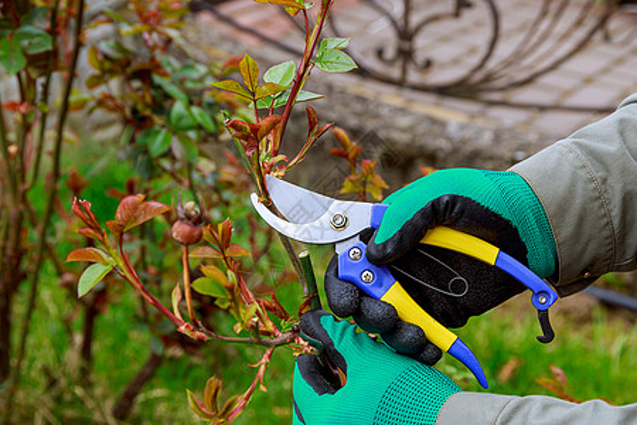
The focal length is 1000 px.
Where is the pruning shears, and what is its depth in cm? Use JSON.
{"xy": [378, 278], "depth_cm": 60.6}
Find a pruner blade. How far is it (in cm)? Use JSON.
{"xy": [313, 214], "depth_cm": 61.5}
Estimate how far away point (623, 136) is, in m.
0.681
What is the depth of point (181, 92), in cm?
78.8
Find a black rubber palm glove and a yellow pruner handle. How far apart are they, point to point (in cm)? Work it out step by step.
Black rubber palm glove: at (448, 293), depth: about 63.4 cm
Yellow pruner handle: at (433, 330), depth: about 60.6 cm
Offset across the image: about 2.3 cm
Depth offset = 63.4 - 60.6 = 2.8 cm
Straight-line distance = sqrt(offset across the image^2 + depth offset^2) = sqrt(2.3^2 + 2.8^2) = 3.6 cm
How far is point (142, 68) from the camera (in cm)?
80.1
